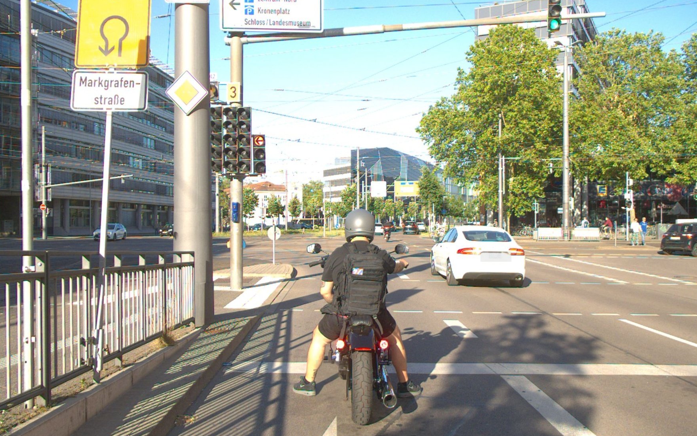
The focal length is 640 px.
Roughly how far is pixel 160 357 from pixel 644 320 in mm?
7841

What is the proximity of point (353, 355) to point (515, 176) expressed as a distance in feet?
209

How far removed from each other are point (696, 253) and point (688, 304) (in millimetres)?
19030

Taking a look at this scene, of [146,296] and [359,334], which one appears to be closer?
[359,334]

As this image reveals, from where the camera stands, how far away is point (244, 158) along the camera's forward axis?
538 inches

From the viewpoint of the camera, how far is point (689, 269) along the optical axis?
70.5 feet

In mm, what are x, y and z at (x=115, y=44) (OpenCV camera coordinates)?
(-1911, -1350, 5274)

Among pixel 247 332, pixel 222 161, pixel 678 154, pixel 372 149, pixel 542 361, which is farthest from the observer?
pixel 678 154

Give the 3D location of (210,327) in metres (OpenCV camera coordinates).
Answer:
(-1.84, 1.38, 8.56)

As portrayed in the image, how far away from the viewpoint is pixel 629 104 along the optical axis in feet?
200

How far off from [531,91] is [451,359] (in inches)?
2178

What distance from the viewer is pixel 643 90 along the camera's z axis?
62.4m

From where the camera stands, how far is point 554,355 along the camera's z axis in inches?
301

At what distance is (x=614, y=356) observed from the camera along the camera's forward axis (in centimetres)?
747

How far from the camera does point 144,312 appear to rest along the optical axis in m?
6.13

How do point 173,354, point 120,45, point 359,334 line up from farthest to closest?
point 173,354 > point 120,45 > point 359,334

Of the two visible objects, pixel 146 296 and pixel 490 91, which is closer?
pixel 146 296

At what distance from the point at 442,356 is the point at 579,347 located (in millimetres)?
1863

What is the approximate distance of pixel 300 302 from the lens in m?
12.0

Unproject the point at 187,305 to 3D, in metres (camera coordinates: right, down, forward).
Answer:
(-2.01, 1.04, 8.06)

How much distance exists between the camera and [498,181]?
63.6 meters

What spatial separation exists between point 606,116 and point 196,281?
62541mm

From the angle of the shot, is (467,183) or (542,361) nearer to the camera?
(542,361)
